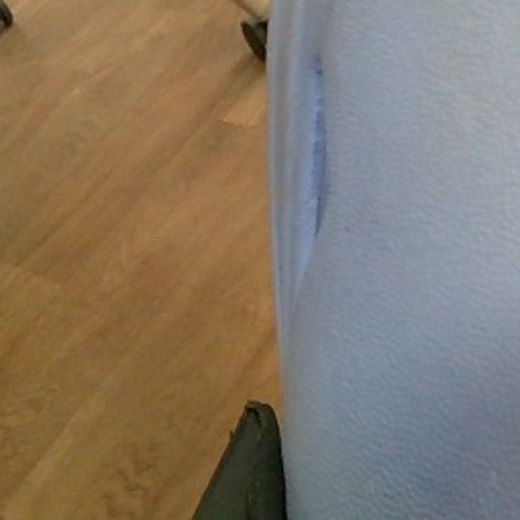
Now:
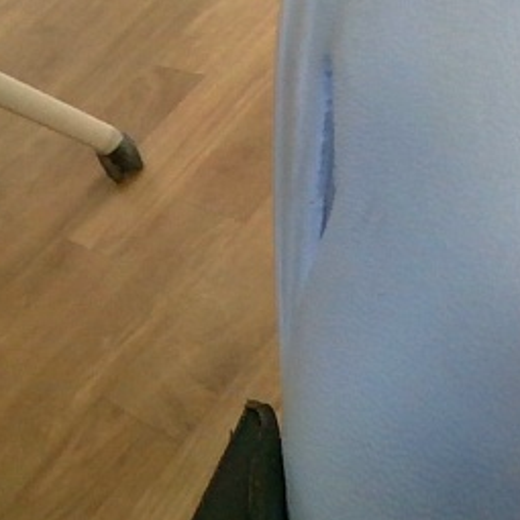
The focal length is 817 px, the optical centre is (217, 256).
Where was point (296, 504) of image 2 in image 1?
on the gripper
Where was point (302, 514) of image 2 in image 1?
on the gripper
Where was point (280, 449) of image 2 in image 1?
on the gripper
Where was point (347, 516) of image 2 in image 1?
on the gripper
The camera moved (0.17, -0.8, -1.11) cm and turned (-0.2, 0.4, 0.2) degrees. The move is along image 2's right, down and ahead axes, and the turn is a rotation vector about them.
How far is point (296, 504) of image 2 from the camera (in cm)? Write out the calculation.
Same point in image 1: it moves with the camera, so can't triangulate
Depth ≈ 7.1 cm
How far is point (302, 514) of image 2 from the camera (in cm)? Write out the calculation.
Same point in image 1: it moves with the camera, so can't triangulate
Depth ≈ 7.2 cm
